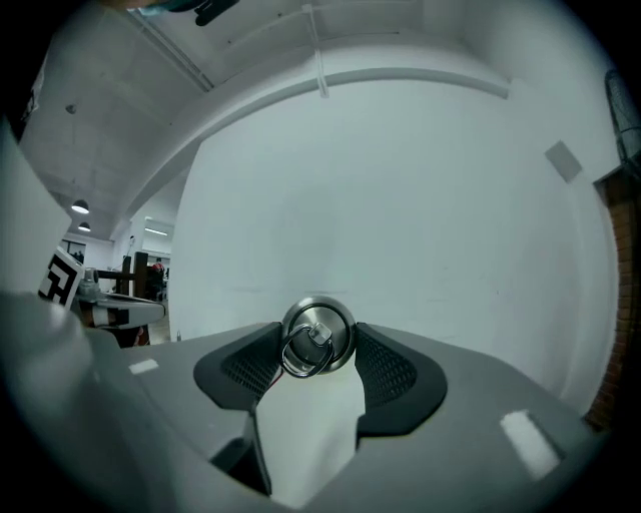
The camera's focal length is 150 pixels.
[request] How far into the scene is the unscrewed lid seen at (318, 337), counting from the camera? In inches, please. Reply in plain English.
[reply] The camera is separated from the unscrewed lid seen at (318, 337) by 3.6 inches.
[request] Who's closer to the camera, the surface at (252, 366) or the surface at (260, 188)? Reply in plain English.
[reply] Of the surface at (252, 366) and the surface at (260, 188), the one in front from the camera's view is the surface at (252, 366).
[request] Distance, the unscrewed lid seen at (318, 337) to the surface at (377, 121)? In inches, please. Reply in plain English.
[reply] From the unscrewed lid seen at (318, 337) to the surface at (377, 121) it is 28.9 inches.
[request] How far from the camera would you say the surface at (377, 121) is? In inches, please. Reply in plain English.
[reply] In camera coordinates, the surface at (377, 121) has a depth of 18.9 inches.
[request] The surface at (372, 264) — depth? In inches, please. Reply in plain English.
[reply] The surface at (372, 264) sits 16.2 inches from the camera.
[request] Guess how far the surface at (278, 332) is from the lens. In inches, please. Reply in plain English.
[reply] From the viewpoint of this photo, the surface at (278, 332) is 3.6 inches away.
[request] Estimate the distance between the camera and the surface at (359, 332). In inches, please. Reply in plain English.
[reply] The surface at (359, 332) sits 3.5 inches from the camera.
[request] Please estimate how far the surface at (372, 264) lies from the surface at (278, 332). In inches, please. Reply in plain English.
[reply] From the surface at (372, 264) to the surface at (278, 332) it is 14.3 inches.
